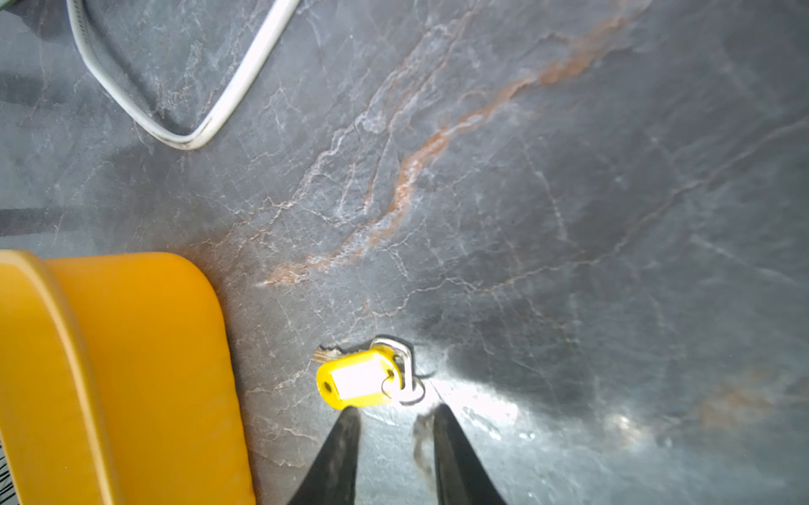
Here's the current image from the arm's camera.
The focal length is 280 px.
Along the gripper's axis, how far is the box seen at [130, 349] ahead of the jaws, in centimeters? 2.5 centimeters.
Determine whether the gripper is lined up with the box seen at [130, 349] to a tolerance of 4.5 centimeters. Nope.
